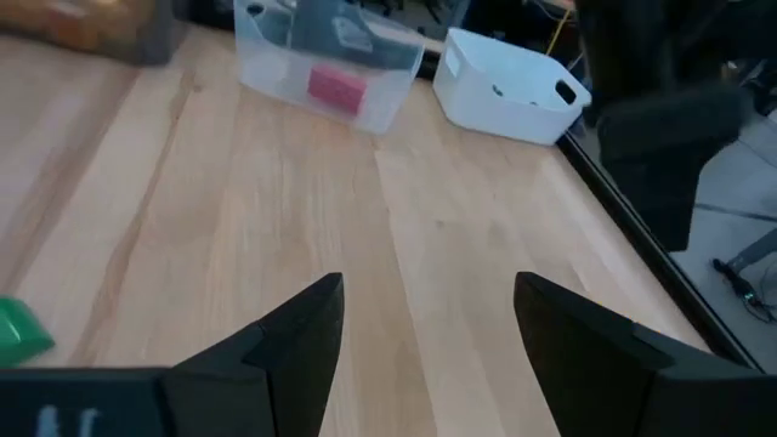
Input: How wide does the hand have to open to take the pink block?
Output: 1.3 inches
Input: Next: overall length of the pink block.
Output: 2.1 inches
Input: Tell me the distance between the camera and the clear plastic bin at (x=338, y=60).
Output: 20.2 inches
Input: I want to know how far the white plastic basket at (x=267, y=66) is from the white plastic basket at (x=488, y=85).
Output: 9.5 inches
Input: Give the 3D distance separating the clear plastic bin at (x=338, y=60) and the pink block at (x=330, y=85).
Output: 5.7 inches
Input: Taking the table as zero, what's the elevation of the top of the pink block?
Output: 1.8 inches
